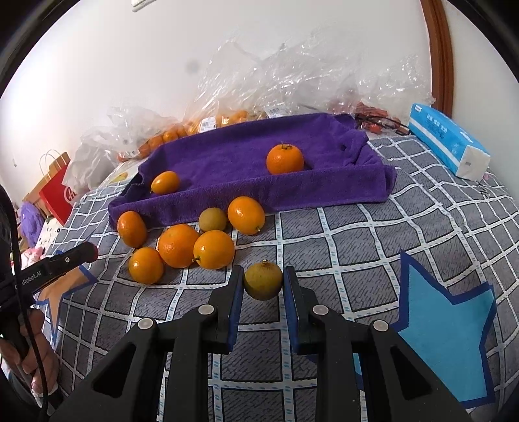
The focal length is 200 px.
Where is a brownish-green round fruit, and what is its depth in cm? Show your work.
Pixel: (263, 281)
Edge pixels: (256, 262), (270, 299)
Span in pixels = √((270 − 256)² + (299 − 262)²) = 40 px
True span ≈ 2.2 cm
Distance = focal length × true span / span in pixels = 200 × 2.2 / 40 = 11.0 cm
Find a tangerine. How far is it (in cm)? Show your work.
Pixel: (284, 159)
Edge pixels: (266, 161), (303, 155)
Span in pixels = √((303 − 266)² + (161 − 155)²) = 37 px
True span ≈ 4.2 cm
Distance = focal length × true span / span in pixels = 200 × 4.2 / 37 = 22.7 cm
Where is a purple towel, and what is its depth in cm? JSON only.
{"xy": [243, 156], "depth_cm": 29.5}
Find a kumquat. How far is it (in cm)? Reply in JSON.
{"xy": [165, 182], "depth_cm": 24.0}
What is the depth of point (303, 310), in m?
0.076
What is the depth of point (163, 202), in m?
0.192
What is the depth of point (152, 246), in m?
0.191
